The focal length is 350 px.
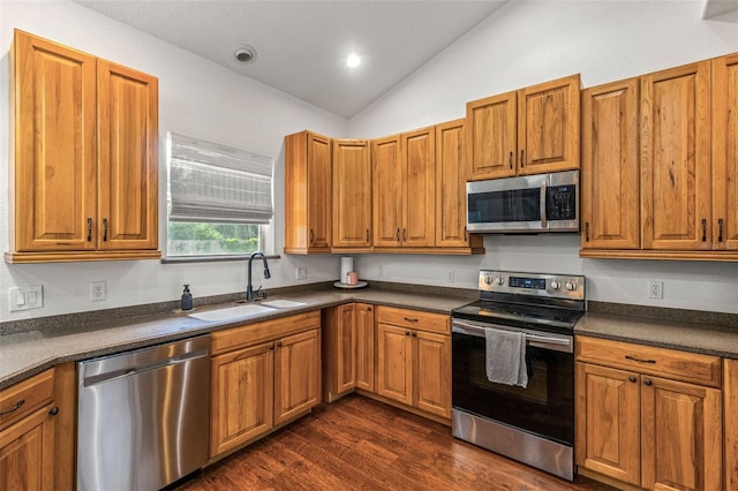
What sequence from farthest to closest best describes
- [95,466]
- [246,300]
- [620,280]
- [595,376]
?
1. [246,300]
2. [620,280]
3. [595,376]
4. [95,466]

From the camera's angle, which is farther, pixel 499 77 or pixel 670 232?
pixel 499 77

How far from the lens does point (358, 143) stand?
346 centimetres

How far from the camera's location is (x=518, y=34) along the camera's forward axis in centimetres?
294

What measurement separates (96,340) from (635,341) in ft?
9.46

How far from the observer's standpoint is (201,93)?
272 cm

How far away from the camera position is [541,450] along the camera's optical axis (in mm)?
2205

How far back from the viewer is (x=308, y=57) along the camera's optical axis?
9.77 ft

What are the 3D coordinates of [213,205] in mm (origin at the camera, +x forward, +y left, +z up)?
(2822, 1252, 321)

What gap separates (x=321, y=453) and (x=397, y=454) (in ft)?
1.71

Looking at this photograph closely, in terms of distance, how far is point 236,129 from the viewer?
9.83 ft

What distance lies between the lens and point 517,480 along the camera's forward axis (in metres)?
2.13

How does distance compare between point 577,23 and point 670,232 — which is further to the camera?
point 577,23

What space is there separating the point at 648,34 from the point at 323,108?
277cm

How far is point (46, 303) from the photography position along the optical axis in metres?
2.00

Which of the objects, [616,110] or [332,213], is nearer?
[616,110]

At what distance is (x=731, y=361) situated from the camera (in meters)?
1.70

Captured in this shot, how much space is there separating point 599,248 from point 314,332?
215cm

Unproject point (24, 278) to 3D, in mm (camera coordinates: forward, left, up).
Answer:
(1933, 1903, -182)

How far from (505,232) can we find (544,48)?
5.06 ft

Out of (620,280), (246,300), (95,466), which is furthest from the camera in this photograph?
(246,300)

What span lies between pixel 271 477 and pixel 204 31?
120 inches

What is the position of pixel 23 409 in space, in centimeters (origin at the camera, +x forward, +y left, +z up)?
(141, 139, -66)
